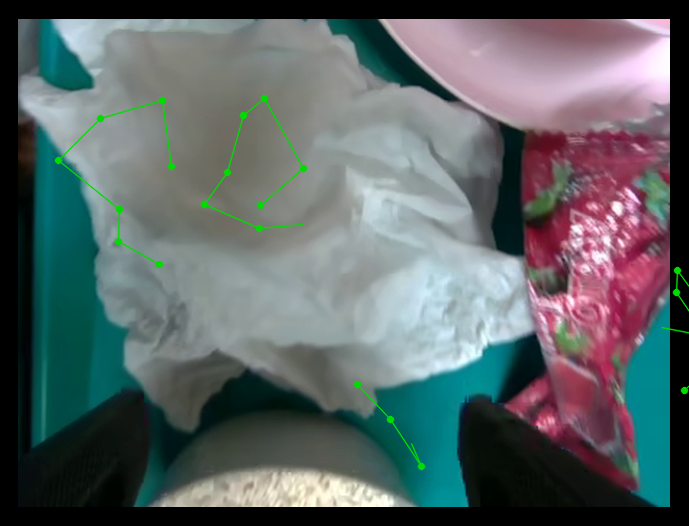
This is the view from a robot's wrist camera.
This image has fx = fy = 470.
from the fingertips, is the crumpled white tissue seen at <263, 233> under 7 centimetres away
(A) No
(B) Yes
(B) Yes

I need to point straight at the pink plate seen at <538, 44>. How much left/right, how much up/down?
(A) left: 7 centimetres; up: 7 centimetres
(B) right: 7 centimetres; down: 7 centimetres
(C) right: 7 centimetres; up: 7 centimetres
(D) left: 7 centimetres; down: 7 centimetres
(C) right: 7 centimetres; up: 7 centimetres

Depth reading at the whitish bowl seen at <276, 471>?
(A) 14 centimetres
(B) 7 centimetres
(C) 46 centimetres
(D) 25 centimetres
(A) 14 centimetres

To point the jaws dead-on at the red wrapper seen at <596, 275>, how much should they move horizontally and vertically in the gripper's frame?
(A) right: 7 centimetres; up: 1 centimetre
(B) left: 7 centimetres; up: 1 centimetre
(A) right: 7 centimetres; up: 1 centimetre

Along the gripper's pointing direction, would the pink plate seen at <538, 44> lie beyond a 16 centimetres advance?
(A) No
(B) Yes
(A) No

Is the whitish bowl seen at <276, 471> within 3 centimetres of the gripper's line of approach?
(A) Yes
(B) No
(B) No

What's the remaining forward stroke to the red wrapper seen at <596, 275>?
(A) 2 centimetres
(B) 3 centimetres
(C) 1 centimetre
(B) 3 centimetres

